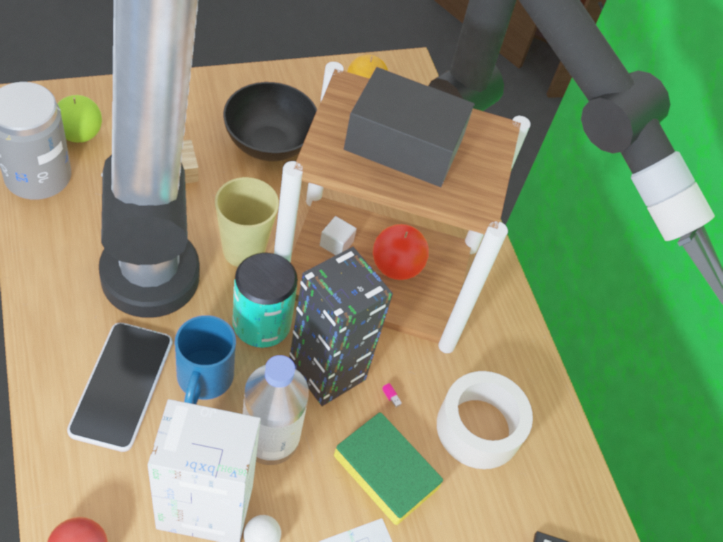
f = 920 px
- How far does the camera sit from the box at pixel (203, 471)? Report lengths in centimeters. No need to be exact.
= 86
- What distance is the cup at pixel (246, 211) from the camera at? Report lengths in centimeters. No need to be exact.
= 121
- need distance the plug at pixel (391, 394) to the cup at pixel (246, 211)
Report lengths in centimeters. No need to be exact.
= 31
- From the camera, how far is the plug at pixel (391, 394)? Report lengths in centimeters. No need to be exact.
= 113
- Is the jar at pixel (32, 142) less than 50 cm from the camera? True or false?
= false
